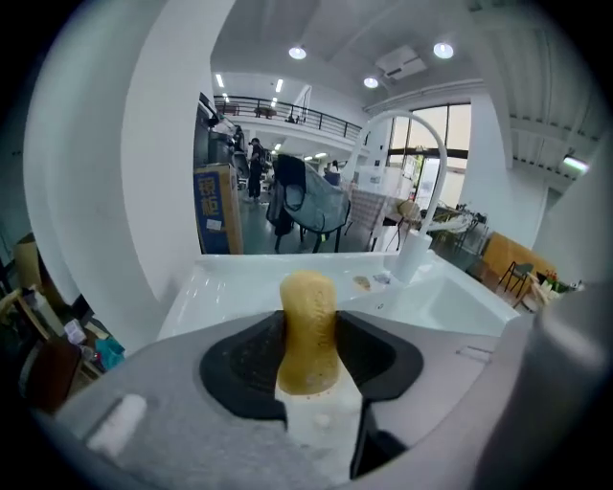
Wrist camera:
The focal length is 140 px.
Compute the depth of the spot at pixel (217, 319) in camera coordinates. roughly 174 mm
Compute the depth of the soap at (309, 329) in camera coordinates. roughly 87 mm
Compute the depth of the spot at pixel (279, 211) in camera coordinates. roughly 942 mm
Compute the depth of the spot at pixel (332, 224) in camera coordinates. roughly 1005 mm
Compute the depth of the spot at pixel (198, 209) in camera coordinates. roughly 506 mm
